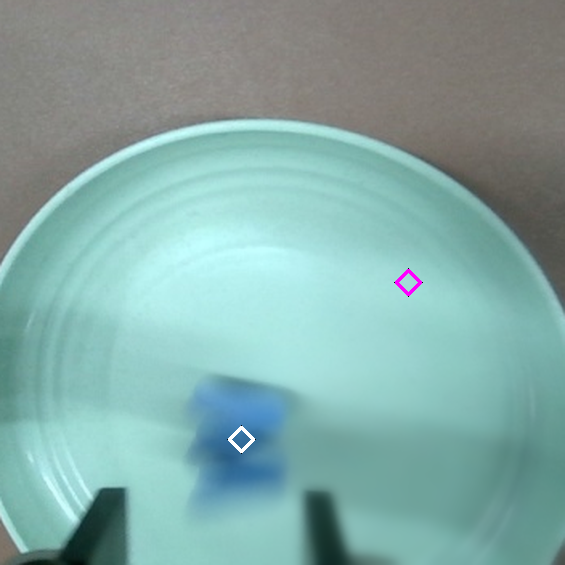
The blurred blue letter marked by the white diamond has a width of thirty-two millimetres.
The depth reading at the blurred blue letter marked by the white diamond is two hundred twenty millimetres.
